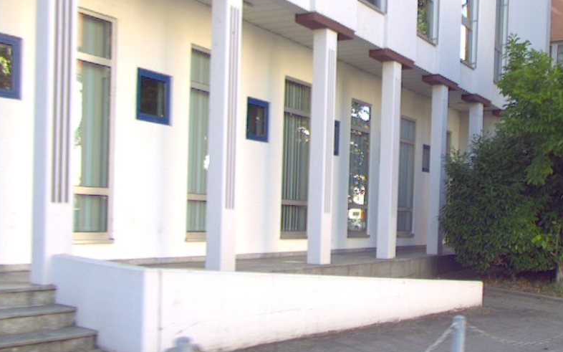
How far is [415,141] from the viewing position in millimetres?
17053

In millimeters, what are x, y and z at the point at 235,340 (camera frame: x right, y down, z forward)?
(-430, 1523, 6807)

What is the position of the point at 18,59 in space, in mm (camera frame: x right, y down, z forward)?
(-2871, -1211, 8309)

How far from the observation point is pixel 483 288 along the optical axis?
506 inches

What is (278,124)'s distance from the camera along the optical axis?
484 inches

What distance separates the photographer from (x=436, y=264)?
46.8ft

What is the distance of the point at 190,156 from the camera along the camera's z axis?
10733 mm

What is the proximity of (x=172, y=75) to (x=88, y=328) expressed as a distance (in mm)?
4576

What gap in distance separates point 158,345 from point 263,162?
6.04m

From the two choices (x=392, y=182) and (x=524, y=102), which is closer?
(x=524, y=102)

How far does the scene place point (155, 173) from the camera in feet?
32.4

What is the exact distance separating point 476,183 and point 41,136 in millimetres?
8120

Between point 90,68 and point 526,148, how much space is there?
8.04 metres

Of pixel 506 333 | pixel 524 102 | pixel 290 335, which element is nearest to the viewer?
pixel 290 335

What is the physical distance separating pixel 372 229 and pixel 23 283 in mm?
9265

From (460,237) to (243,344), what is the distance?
7.56m

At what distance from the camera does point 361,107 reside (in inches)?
593

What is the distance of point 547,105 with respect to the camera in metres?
11.1

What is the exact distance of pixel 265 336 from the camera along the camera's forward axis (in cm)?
710

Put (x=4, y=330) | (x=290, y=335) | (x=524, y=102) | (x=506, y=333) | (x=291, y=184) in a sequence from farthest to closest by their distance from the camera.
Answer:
(x=291, y=184) → (x=524, y=102) → (x=506, y=333) → (x=290, y=335) → (x=4, y=330)

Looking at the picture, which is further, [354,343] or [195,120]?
[195,120]

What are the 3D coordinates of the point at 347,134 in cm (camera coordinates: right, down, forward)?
(134, -78, 1420)

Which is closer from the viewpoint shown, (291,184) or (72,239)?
(72,239)
